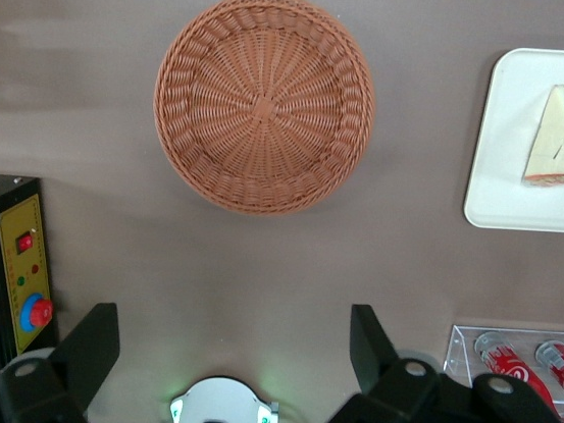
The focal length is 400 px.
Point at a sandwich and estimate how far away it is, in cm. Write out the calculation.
Pixel: (560, 138)
Edges: (556, 86), (556, 184)
Span in pixels = 184 − 86 = 98 px
True span ≈ 14.8 cm
Distance = focal length × true span / span in pixels = 400 × 14.8 / 98 = 60.4 cm
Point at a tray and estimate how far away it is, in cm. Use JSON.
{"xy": [509, 167], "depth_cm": 59.1}
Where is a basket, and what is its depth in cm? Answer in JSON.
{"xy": [264, 102], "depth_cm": 56.3}
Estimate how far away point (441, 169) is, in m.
0.598
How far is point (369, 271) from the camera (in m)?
0.653
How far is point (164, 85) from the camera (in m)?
0.523
